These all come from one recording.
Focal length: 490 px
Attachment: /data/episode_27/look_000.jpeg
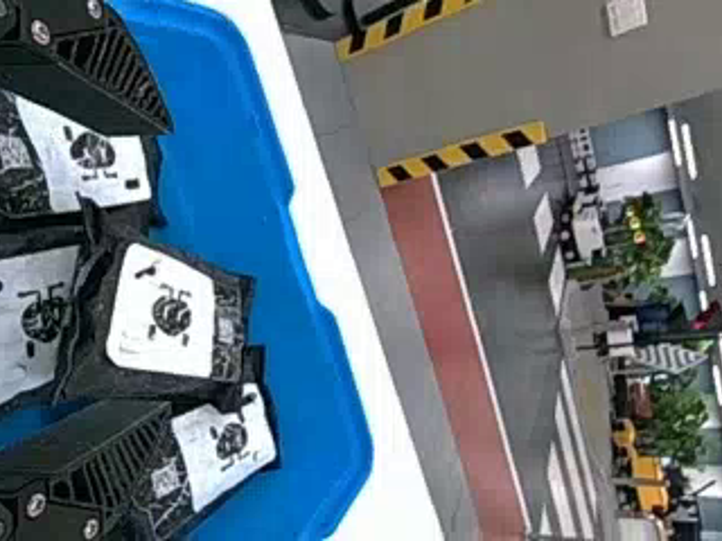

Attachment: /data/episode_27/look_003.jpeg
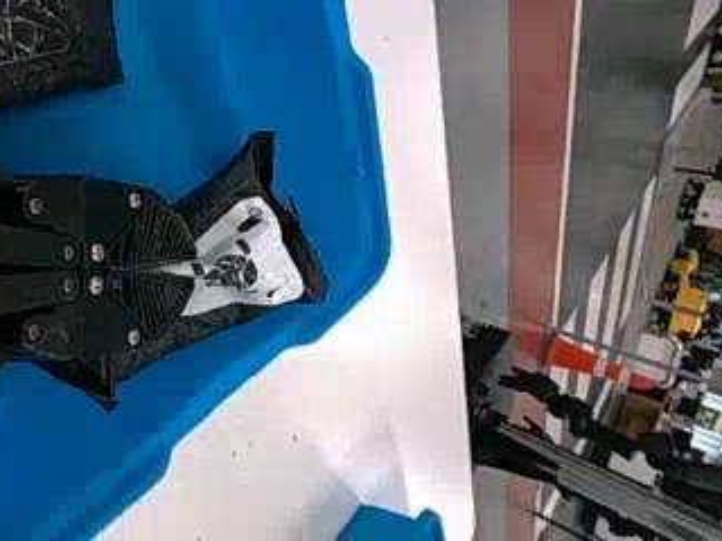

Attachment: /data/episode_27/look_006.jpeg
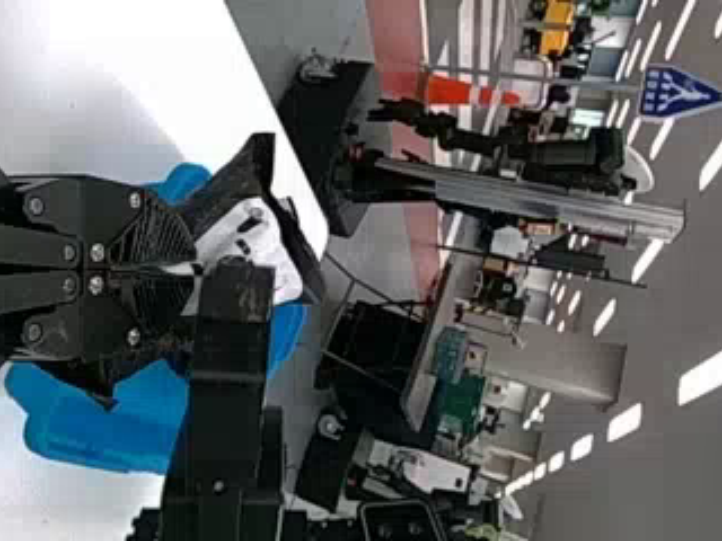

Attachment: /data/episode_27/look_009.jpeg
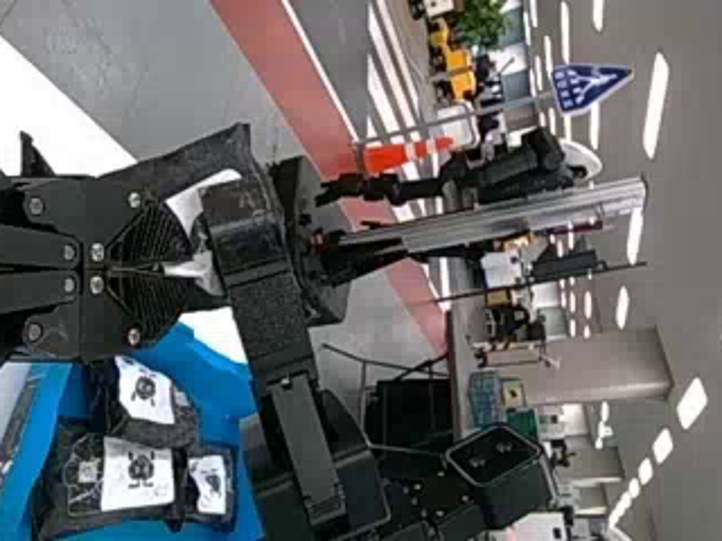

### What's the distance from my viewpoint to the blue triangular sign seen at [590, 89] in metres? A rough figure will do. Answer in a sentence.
It's roughly 3.2m from the lens.

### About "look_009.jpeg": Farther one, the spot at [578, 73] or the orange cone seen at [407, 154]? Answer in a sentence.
That's the orange cone seen at [407, 154].

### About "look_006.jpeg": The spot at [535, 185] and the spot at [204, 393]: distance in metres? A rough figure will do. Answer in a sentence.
The distance is about 1.8m.

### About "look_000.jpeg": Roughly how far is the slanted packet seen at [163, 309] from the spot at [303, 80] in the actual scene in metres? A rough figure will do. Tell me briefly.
About 2.0m, straight-line.

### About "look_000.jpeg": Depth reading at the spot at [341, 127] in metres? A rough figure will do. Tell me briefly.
Somewhere near 2.2m.

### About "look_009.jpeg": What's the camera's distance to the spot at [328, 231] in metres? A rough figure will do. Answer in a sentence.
It's 2.1m away.

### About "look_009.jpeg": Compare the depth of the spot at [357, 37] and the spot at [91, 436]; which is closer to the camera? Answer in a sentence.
The spot at [91, 436] is closest.

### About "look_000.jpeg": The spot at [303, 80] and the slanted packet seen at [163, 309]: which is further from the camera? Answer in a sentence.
It's the spot at [303, 80].

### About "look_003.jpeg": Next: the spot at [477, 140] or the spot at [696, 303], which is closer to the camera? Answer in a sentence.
The spot at [477, 140] is closer to the camera.

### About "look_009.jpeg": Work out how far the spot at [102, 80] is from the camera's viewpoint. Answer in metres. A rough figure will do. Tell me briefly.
Around 1.5m.

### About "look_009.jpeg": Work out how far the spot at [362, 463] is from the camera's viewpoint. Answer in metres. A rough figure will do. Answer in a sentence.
The spot at [362, 463] sits about 0.2m away.

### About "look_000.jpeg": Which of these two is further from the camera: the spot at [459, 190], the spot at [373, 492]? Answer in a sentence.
The spot at [459, 190] is further.

